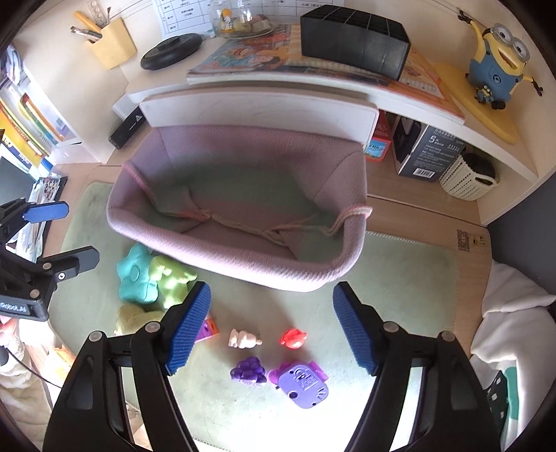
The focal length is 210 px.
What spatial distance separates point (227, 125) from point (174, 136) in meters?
0.069

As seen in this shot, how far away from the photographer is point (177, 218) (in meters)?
0.250

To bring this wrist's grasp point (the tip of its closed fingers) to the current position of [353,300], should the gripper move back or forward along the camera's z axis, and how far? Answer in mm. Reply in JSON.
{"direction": "back", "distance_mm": 39}

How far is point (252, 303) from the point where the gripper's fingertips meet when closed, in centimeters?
12.7

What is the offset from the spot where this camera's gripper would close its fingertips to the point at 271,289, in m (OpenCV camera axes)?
(-0.008, 0.036, 0.111)

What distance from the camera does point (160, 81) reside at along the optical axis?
0.172m

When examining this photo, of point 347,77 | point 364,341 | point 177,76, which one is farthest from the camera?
point 177,76

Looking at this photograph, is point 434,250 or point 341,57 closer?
point 341,57

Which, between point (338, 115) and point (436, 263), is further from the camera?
point (436, 263)

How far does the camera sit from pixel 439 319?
182 millimetres

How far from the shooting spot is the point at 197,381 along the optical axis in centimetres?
20.5

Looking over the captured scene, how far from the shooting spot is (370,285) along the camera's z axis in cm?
21.7

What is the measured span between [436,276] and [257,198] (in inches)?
9.61

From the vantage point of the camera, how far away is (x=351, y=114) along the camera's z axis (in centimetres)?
14.6

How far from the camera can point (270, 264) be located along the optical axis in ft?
0.452

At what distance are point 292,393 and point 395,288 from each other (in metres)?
0.159

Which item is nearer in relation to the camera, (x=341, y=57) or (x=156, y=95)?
(x=341, y=57)

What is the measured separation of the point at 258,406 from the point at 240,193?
0.911 ft

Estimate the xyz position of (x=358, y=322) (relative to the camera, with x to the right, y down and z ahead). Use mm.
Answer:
(33, 38, 76)

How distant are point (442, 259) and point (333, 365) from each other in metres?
0.182

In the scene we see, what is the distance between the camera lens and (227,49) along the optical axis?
15.8 cm

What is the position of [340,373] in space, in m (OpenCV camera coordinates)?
(0.072, 0.167, 0.195)

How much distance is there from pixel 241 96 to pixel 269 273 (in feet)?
0.478

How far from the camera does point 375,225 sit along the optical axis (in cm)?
23.7

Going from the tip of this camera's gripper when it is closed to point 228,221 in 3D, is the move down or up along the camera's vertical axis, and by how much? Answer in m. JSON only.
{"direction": "up", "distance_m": 0.043}

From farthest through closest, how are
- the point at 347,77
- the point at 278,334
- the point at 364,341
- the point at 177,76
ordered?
the point at 278,334, the point at 177,76, the point at 347,77, the point at 364,341

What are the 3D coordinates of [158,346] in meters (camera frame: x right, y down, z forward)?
(-0.043, 0.044, 0.061)
